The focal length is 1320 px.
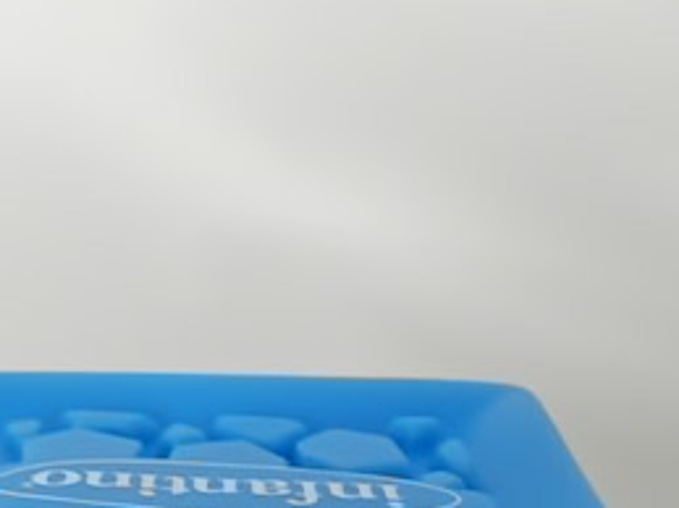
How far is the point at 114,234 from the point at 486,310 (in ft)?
0.223

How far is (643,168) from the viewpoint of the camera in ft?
0.785

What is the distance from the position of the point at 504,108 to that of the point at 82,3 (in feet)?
0.243

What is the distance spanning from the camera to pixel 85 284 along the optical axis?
0.235 m

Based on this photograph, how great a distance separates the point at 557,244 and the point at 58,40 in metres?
0.094

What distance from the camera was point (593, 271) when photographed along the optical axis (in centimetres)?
24.2

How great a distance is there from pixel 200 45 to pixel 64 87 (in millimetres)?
24

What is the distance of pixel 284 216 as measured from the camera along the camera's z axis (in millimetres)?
236

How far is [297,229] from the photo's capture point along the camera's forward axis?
0.236 metres

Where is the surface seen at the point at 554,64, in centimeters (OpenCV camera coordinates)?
(3.6, -3.2, 23.5)

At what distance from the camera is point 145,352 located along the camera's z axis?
238 mm

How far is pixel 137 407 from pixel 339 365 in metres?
0.135

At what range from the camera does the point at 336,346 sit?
0.241 metres

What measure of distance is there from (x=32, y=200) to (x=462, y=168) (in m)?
0.075

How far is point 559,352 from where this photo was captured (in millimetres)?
244

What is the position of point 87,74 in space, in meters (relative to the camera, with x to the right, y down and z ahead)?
(-0.043, -0.031, 0.228)

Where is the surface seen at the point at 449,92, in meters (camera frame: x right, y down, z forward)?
(0.019, -0.027, 0.234)

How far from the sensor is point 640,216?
24.1cm
